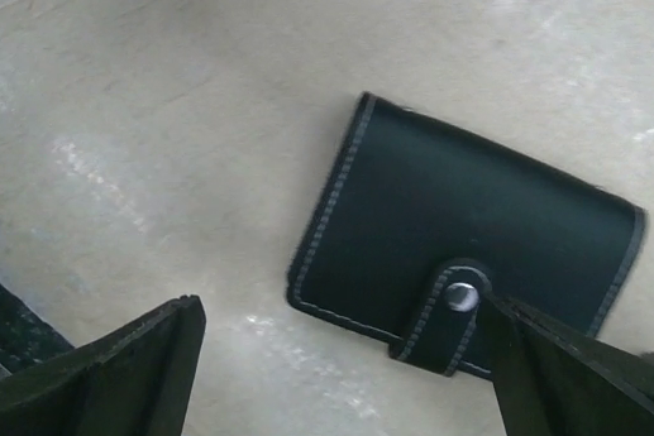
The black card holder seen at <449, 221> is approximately 10.3 cm in width.
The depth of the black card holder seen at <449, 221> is 17.9 cm.
